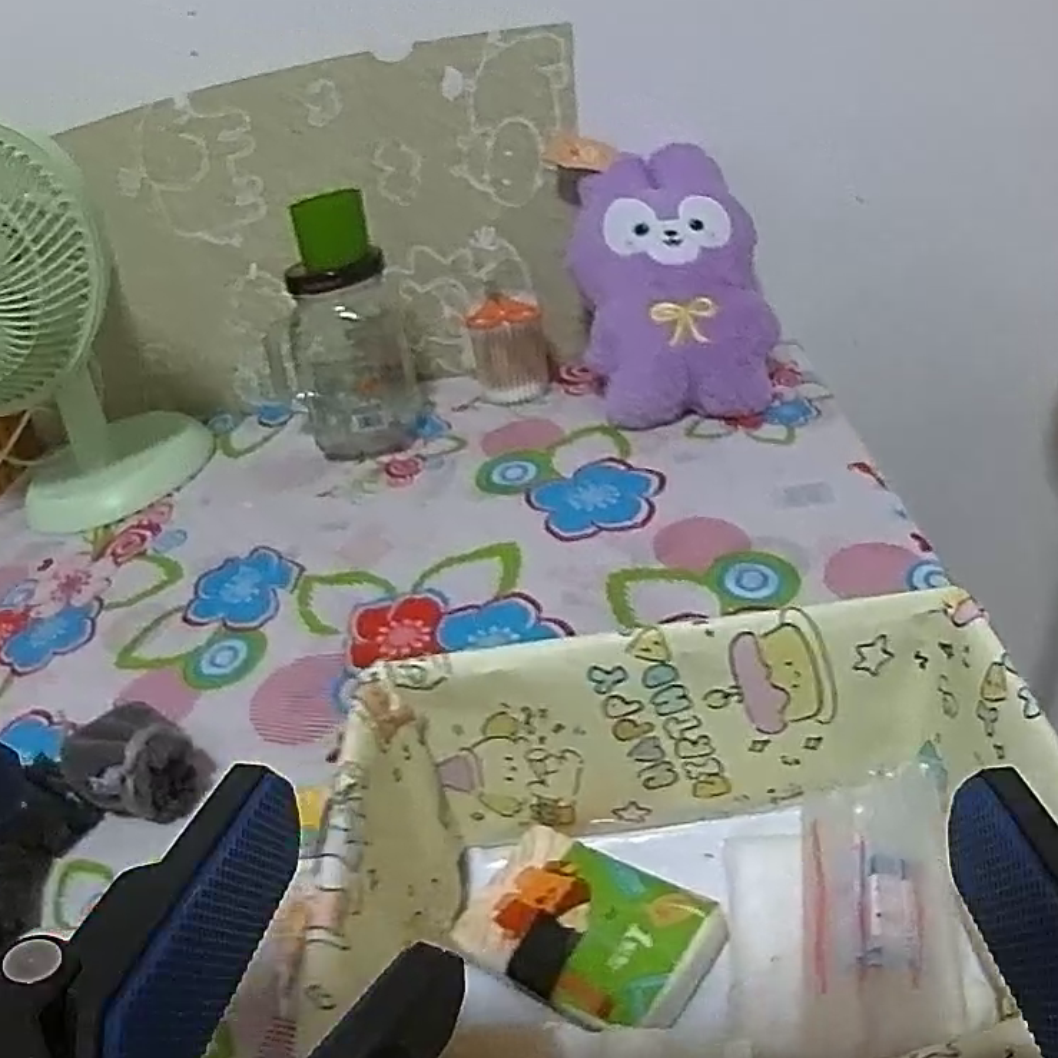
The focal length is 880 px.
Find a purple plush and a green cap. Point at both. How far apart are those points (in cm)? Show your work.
Purple plush: pixel (680, 301), depth: about 58.1 cm
Green cap: pixel (328, 231), depth: about 53.4 cm
Offset in the image plane: about 23.6 cm
Depth offset = 58.1 - 53.4 = 4.7 cm
Total distance = sqrt(offset in the image plane^2 + depth offset^2) = sqrt(23.6^2 + 4.7^2) = 24.1 cm
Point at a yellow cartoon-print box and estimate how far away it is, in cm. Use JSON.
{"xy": [702, 702], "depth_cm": 27.3}
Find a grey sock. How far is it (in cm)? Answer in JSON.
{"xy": [136, 759], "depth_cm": 31.9}
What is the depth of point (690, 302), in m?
0.581
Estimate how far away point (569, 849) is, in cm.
27.3
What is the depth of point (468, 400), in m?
0.674
